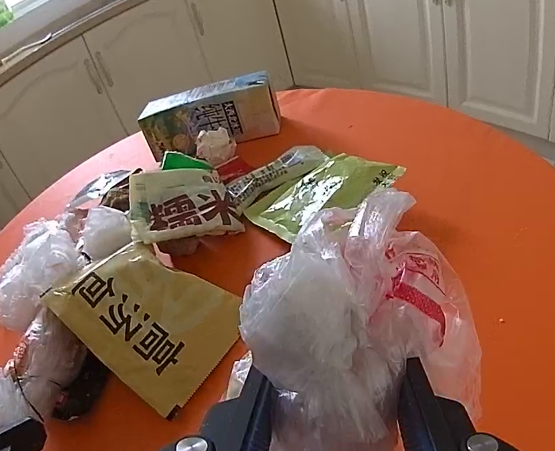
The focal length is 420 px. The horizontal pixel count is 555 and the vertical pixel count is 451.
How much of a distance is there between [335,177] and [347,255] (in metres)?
0.154

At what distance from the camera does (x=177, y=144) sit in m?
0.376

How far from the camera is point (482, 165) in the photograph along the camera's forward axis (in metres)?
0.269

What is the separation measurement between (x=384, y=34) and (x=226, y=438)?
1.677 m

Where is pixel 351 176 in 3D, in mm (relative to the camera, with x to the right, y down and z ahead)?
(45, -31, 256)

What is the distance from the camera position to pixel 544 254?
0.652ft

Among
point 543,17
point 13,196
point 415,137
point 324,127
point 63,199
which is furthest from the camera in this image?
point 13,196

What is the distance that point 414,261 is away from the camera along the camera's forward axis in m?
0.119

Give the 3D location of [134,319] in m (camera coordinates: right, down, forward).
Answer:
(-0.075, 0.047, 0.204)

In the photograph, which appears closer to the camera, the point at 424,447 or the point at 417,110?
the point at 424,447

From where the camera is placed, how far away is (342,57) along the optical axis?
67.90 inches

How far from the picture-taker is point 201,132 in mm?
341

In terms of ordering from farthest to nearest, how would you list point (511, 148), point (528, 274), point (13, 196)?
1. point (13, 196)
2. point (511, 148)
3. point (528, 274)

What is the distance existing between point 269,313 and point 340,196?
15.6 centimetres

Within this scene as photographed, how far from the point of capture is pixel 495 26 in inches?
44.72

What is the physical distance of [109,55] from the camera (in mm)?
1361

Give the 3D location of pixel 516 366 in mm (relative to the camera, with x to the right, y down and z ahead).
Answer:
(107, 63, 159)

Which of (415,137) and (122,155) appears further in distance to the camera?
(122,155)

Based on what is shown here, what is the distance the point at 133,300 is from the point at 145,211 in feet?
0.228

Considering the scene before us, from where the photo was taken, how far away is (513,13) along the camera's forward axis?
3.465 feet

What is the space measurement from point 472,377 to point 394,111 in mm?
283

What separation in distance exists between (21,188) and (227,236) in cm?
135.4

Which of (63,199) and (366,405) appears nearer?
(366,405)
